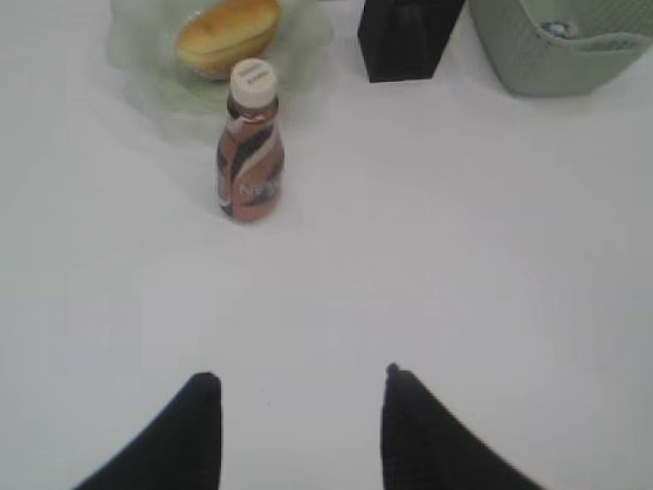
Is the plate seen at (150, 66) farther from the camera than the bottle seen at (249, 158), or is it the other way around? The plate.
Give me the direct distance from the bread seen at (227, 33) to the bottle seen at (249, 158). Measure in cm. 15.9 centimeters.
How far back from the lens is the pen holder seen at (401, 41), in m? 0.571 meters.
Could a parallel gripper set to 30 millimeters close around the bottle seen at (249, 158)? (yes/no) No.
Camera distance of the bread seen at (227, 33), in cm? 53.6 centimeters.
